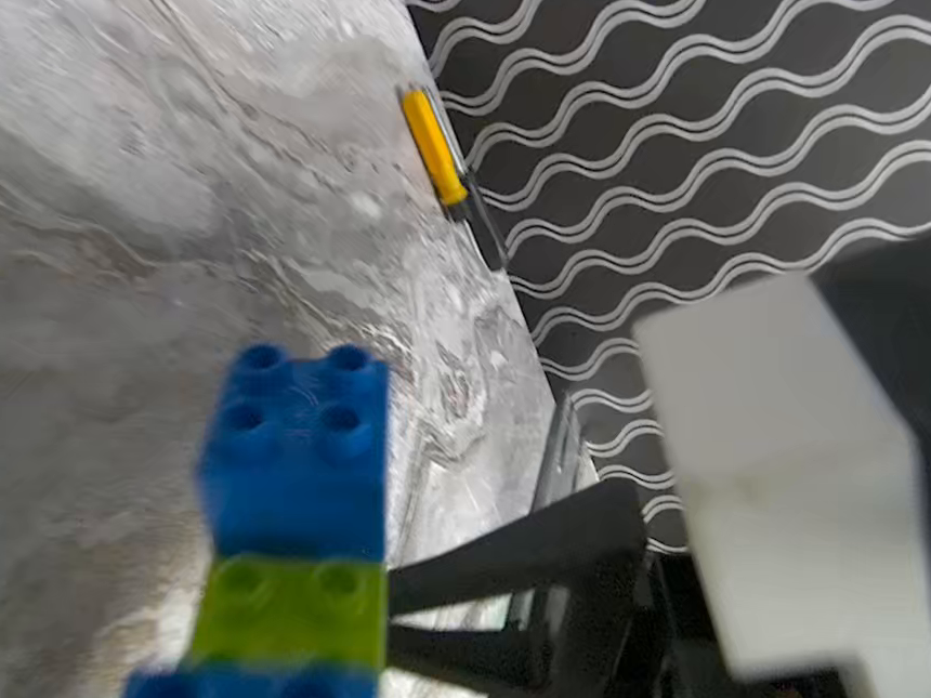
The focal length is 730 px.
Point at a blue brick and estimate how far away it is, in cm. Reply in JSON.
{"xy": [296, 438], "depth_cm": 12.6}
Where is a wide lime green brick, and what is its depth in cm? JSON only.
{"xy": [274, 601], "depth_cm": 12.0}
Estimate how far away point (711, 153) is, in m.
0.577
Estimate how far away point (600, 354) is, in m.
0.690
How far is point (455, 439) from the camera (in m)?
0.449
